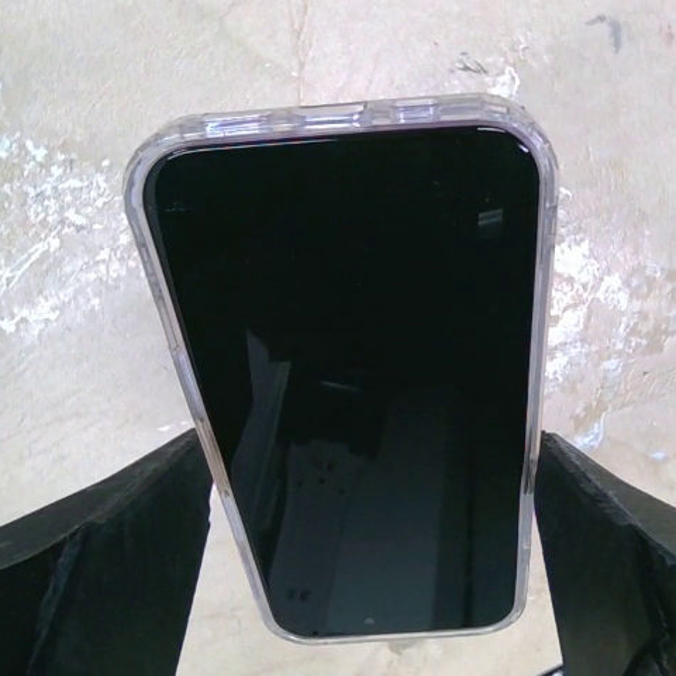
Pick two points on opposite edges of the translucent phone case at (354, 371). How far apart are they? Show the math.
Actual span ≈ 7.3 cm
Endpoints: (182, 383), (543, 359)
Apparent span = √((543 - 182)² + (383 - 359)²) = 362 px
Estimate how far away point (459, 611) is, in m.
0.164
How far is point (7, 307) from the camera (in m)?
0.272
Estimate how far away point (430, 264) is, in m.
0.112
